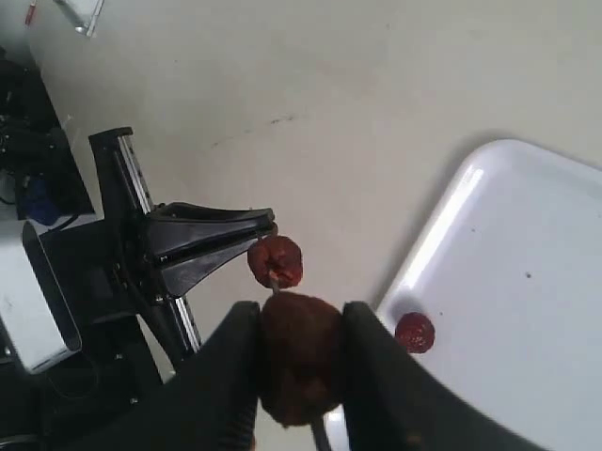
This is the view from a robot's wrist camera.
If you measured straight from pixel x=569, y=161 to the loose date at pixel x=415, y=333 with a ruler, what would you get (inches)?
About 5.4 inches.
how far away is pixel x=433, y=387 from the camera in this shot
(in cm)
Roughly 7.9 centimeters.
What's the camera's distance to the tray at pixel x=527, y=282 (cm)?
About 27.5 centimeters.
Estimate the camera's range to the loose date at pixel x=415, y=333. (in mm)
Estimated at 296 millimeters.
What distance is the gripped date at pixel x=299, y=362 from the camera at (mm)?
Roughly 102 millimeters.
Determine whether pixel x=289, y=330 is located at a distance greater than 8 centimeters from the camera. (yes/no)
yes
